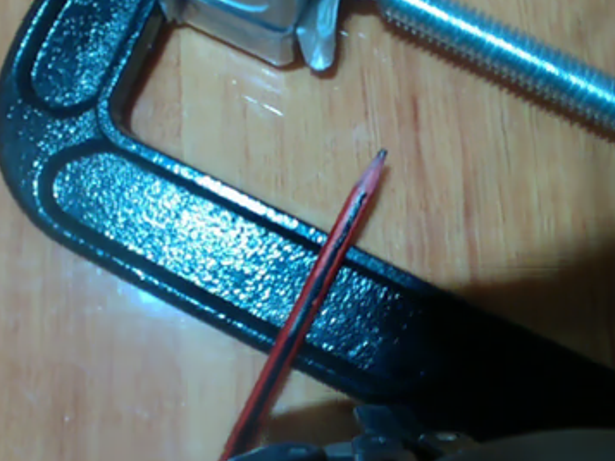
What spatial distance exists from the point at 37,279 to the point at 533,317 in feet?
0.570

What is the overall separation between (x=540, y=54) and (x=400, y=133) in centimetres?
5.1

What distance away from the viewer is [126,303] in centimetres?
27.0

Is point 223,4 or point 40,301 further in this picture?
point 40,301

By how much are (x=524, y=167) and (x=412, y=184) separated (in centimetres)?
3.9

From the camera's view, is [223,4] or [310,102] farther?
[310,102]

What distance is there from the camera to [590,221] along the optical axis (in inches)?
10.94

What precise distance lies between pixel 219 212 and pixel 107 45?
2.71 inches

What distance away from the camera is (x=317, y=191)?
277mm

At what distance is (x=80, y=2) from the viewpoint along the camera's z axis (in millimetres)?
264

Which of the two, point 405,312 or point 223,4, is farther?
point 405,312

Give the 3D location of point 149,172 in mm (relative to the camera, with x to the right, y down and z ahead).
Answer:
(-54, -20, 262)

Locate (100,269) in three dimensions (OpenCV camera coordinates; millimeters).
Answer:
(-73, 14, 271)

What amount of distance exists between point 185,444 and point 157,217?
3.13 inches

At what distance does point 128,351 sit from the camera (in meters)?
0.269

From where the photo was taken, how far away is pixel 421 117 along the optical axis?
280 mm

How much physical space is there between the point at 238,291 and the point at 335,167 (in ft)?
0.186

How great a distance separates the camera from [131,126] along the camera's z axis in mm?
278

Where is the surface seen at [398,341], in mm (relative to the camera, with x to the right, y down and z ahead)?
(30, 37, 261)

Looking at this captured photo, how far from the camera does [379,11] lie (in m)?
0.282

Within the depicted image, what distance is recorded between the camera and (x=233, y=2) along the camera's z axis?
23.7 cm
